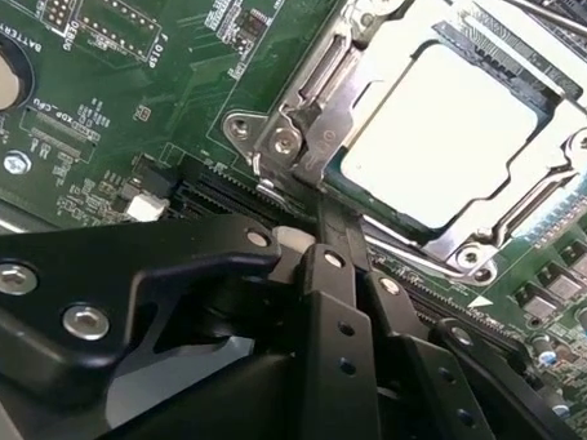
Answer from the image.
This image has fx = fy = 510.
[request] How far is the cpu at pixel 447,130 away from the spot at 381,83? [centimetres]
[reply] 2.3 cm
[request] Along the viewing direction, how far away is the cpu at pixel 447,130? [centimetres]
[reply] 14.1 cm
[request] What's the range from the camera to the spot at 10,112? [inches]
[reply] 5.9 in
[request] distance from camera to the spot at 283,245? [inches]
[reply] 4.9 in
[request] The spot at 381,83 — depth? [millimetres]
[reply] 136 mm
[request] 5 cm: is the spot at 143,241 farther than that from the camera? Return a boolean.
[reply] true
